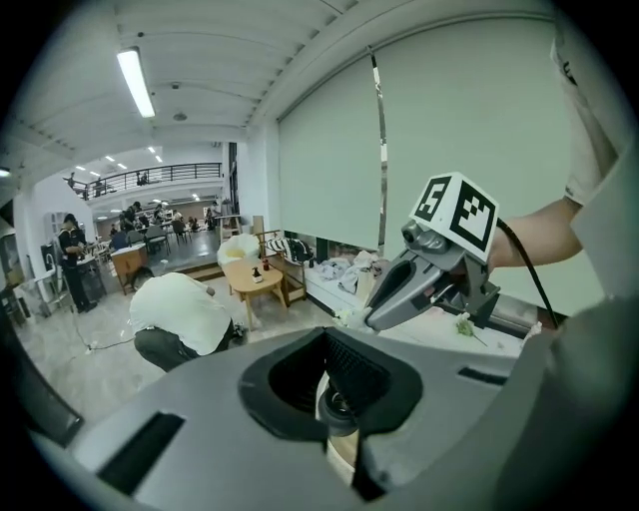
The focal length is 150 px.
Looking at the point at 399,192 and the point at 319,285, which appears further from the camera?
the point at 319,285

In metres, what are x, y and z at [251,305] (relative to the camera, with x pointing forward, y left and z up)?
(1.682, 0.838, -0.627)

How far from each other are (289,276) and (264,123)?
8.148 feet

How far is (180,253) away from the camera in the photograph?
307.9 cm

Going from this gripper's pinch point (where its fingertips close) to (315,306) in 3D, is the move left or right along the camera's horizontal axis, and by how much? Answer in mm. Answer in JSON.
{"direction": "left", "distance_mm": 70}

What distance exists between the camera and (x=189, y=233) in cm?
394.6

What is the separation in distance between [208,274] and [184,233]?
310.3 cm

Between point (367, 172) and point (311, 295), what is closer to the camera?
point (367, 172)

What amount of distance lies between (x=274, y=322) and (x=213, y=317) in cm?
71.7

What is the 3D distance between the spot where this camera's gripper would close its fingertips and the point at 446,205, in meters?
0.146

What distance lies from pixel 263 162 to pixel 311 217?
4.438 ft

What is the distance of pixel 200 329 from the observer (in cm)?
69.1

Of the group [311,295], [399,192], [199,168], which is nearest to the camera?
[399,192]

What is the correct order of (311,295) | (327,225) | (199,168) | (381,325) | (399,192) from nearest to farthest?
1. (381,325)
2. (399,192)
3. (327,225)
4. (311,295)
5. (199,168)

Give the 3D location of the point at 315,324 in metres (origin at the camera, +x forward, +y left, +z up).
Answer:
(1.414, 0.053, -0.701)

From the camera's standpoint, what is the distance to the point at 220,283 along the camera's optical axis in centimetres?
219.6

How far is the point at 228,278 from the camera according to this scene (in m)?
1.386

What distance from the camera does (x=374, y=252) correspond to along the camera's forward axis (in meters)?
1.237

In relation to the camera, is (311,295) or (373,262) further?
(311,295)

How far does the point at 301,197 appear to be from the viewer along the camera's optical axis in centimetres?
185.3

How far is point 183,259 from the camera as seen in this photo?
2.598m

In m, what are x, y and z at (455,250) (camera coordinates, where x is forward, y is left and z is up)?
(0.117, -0.131, 0.004)

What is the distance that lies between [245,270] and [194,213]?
4.810 meters

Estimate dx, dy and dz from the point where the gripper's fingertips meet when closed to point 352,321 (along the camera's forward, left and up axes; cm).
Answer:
(7.8, -3.5, -3.6)

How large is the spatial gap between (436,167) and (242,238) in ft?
10.023

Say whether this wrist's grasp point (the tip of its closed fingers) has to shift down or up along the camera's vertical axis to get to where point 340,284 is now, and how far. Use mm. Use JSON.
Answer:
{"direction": "down", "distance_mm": 219}

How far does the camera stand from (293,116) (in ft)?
5.406
